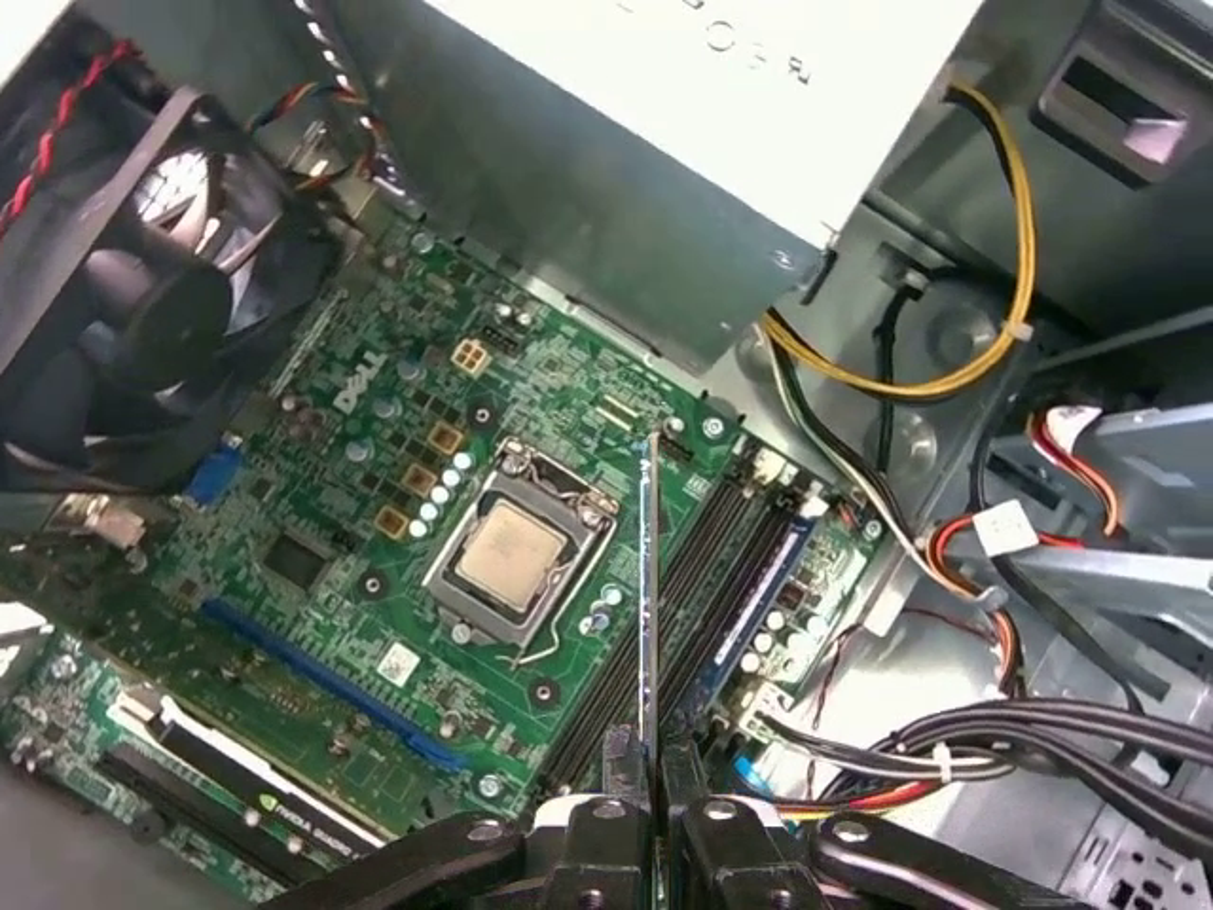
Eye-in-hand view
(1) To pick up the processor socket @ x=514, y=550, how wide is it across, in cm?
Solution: 5.0 cm.
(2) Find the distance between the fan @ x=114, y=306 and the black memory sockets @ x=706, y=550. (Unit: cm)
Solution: 19.8 cm.
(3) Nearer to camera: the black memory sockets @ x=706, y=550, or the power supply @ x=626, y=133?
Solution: The power supply.
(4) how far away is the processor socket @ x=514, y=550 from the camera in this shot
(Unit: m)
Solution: 0.277 m.
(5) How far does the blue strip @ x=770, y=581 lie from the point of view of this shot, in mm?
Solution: 261 mm.
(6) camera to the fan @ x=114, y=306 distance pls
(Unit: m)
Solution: 0.167 m.
